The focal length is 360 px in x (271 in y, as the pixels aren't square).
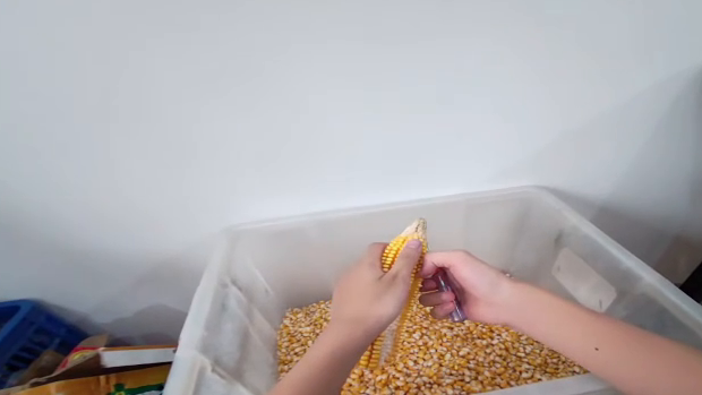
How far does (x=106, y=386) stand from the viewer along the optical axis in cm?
51.8

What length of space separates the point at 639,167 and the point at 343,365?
72.2 cm

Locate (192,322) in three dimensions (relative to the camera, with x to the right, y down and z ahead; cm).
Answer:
(-16.2, 17.4, 37.1)

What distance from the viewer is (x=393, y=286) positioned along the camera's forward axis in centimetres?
30.1

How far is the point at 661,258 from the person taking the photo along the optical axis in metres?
0.736

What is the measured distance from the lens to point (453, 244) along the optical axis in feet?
1.986

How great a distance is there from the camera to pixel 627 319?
35.6 cm

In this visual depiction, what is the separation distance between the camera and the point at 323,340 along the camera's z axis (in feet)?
0.837

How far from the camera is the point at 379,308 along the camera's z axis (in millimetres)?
279

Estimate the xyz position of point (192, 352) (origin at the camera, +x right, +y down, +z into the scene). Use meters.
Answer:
(-0.148, 0.195, 0.331)

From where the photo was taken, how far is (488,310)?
297mm

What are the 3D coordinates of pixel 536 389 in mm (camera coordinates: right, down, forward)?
(144, 198, 236)

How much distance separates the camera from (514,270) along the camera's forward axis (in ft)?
2.130
